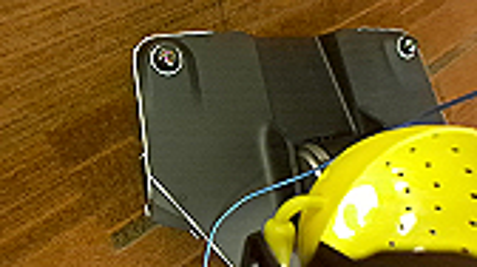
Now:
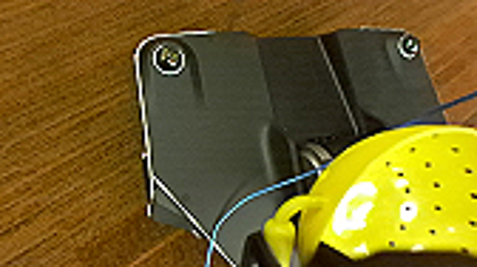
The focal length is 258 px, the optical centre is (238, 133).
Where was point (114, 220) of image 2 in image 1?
[85, 109]
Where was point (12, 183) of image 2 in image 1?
out of view
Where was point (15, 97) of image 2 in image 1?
out of view
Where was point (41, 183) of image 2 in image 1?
[12, 68]
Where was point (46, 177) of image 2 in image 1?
[18, 63]
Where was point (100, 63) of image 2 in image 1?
out of view
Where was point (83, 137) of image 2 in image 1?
[55, 29]
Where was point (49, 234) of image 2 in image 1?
[19, 117]
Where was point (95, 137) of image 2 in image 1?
[67, 30]
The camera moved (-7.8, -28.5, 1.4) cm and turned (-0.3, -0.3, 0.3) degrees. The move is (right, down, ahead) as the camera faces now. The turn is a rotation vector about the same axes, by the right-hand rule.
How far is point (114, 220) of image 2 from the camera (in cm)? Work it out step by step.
Match in image 1: (85, 109)
Lens distortion: small
With the camera's turn undone = (85, 109) rotated by (0.3, 0.3, -0.3) degrees = (87, 109)
Shift in y = 109 - 220 = -111 px
Pixels from centre = 109 - 133 = -24 px
Depth = (focal length × move down - pixels from centre × move ahead) / shift = (258 × (-28.5) - (-24) × 1.4) / (-111) = (-7353 - (-33.6)) / (-111) = -7319.4 / (-111) = 65.9 cm
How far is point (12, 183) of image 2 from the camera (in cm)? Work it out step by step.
Match in image 1: out of view, so can't triangulate
Depth ≈ 61.9 cm
